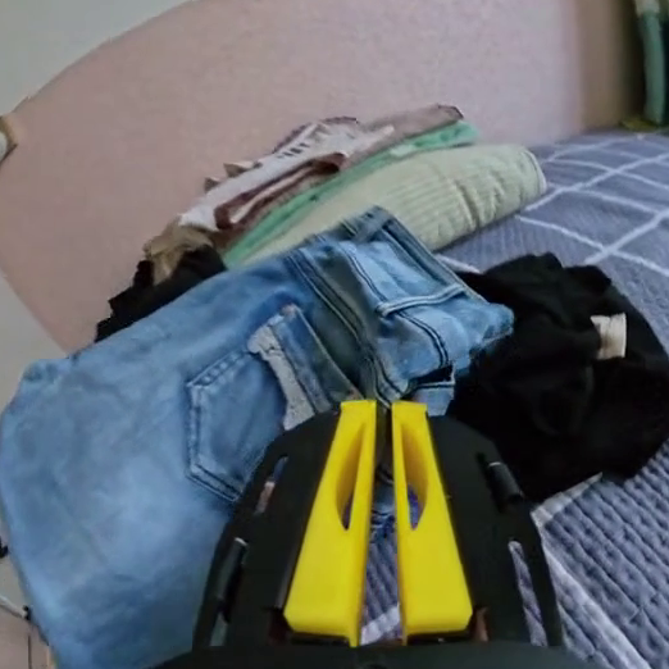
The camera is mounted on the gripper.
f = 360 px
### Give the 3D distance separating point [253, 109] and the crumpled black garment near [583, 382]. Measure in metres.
0.771 metres.

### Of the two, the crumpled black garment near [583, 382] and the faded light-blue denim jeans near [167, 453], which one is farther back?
The faded light-blue denim jeans.

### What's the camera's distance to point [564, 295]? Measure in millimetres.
280 millimetres.

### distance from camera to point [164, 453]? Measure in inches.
10.3 inches.

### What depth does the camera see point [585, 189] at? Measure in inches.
21.1 inches.

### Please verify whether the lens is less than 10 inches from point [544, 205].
No.

